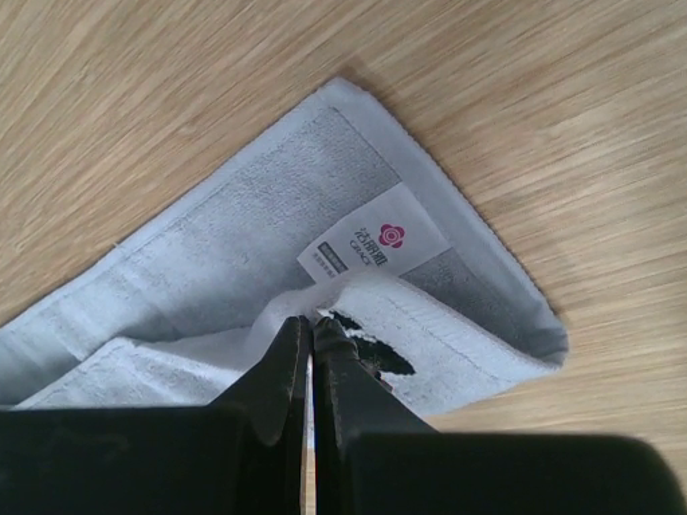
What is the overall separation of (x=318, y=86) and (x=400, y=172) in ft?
0.128

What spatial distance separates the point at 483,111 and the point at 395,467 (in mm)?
143

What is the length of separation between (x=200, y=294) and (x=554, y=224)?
0.531 ft

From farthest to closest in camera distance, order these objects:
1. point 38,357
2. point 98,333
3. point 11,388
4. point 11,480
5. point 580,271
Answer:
point 11,388, point 38,357, point 98,333, point 580,271, point 11,480

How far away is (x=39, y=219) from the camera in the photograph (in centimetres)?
26.2

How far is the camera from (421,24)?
149mm

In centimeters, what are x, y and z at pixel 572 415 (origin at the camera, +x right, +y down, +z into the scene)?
(9.4, 6.5, 21.8)

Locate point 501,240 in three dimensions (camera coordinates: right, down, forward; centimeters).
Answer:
(5.4, -0.6, 18.2)

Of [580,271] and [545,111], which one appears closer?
[545,111]

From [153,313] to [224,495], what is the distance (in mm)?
256

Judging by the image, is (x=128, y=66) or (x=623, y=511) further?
(x=128, y=66)

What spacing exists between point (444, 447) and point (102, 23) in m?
0.200

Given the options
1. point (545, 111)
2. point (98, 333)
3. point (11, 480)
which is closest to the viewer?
point (11, 480)

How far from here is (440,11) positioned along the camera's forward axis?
146mm

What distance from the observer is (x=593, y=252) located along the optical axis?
6.80 inches

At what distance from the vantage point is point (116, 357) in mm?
305

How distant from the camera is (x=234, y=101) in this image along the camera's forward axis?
0.184 m

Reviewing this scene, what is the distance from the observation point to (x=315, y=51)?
16.4cm

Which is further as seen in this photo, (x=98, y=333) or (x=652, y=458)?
(x=98, y=333)

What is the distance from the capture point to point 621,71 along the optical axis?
140mm

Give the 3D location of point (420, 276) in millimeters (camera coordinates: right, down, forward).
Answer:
(29, 7, 198)

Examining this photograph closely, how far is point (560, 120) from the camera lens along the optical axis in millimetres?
152

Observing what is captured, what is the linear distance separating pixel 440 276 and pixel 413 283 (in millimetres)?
11
